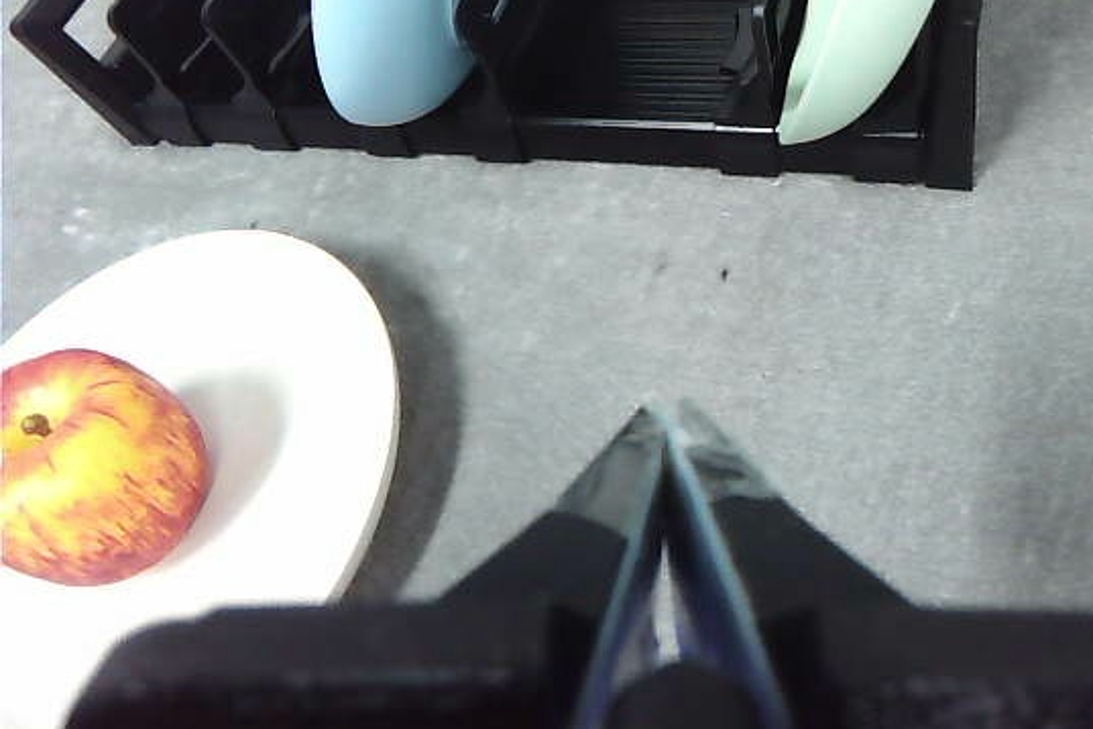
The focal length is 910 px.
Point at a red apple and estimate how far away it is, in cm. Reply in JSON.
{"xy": [92, 467], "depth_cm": 28.0}
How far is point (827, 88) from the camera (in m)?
0.247
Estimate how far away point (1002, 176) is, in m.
0.324
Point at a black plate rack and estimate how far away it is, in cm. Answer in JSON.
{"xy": [631, 70], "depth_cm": 39.6}
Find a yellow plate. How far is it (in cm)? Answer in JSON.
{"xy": [273, 343], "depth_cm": 36.0}
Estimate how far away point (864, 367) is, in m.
0.299
